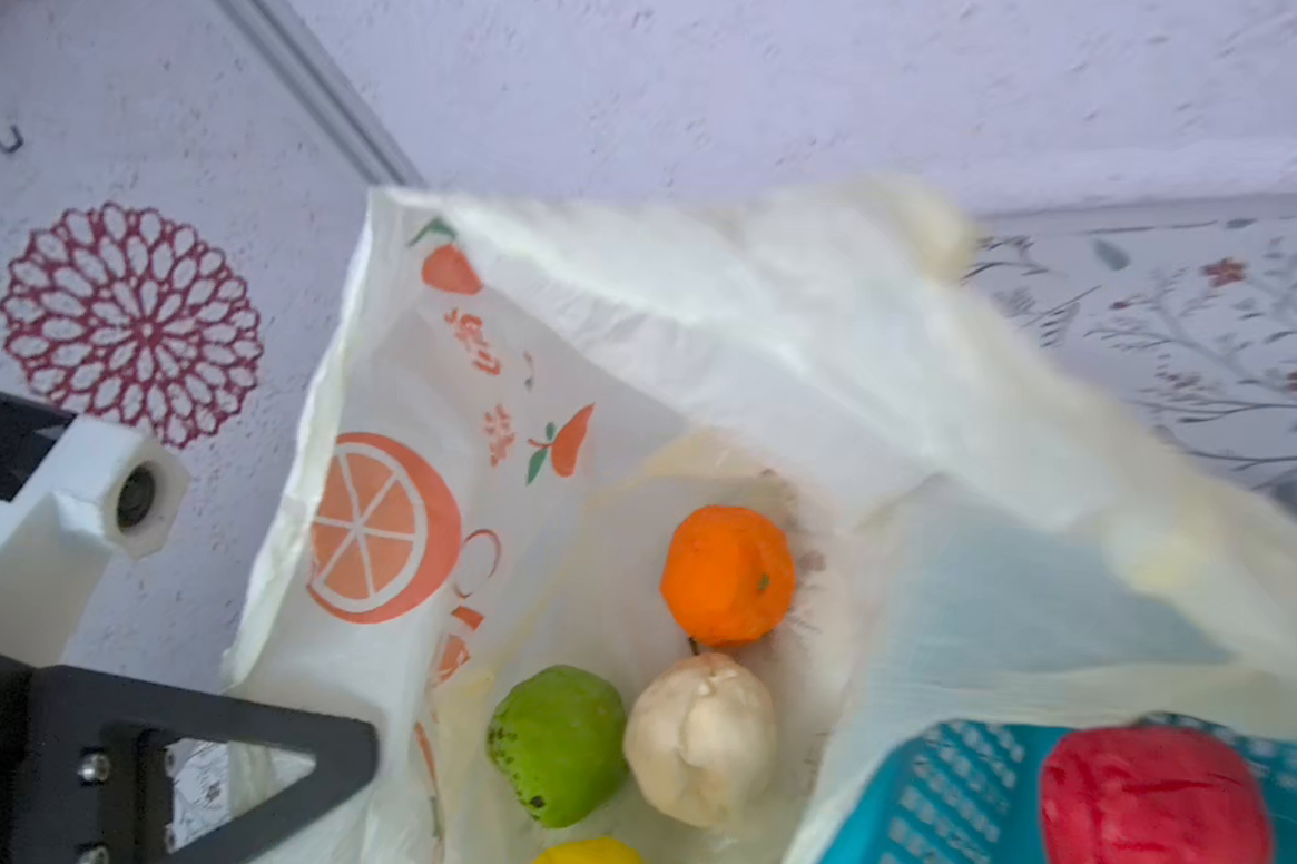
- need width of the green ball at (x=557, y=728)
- It's about 0.063 meters across.
